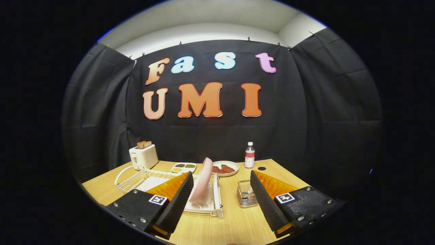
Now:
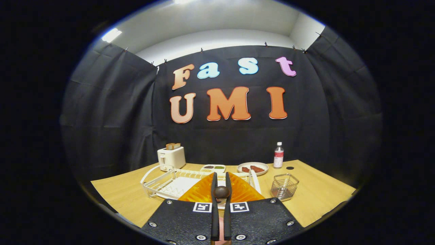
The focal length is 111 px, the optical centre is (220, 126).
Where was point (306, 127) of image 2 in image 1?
[281, 126]
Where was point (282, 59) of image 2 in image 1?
[263, 55]
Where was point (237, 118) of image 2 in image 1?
[208, 115]
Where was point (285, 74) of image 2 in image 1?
[264, 70]
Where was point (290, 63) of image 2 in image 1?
[271, 59]
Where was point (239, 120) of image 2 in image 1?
[211, 118]
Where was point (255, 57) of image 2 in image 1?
[234, 52]
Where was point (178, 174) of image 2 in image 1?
[148, 174]
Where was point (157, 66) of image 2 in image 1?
[134, 60]
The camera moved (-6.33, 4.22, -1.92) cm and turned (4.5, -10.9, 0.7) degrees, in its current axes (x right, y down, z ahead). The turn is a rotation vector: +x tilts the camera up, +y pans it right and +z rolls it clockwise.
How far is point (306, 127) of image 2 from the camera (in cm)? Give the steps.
Match in image 1: (281, 126)
Lens distortion: too large to triangulate
Depth by eye ~ 71.5 cm
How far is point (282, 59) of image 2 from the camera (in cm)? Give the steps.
Match in image 1: (263, 55)
Lens distortion: too large to triangulate
Depth by eye ~ 76.6 cm
